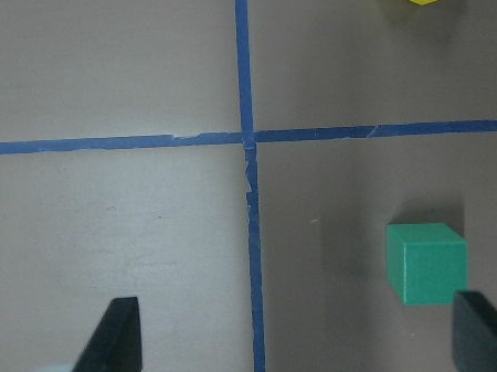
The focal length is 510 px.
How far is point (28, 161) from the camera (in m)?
0.427
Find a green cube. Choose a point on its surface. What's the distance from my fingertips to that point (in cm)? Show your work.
Where the fingertips would meet: pixel (292, 305), depth: about 16.0 cm
Green cube: pixel (427, 255), depth: about 38.7 cm
Ahead = object depth - fingertip depth = 38.7 - 16.0 = 22.7 cm
Right of the fingertips: about 12.0 cm
Down from the fingertips: about 4.5 cm
Distance = sqrt(ahead^2 + right^2 + down^2) = sqrt(22.7^2 + 12.0^2 + 4.5^2) = 26.1 cm
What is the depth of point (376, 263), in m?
0.439
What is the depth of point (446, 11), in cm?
41.7
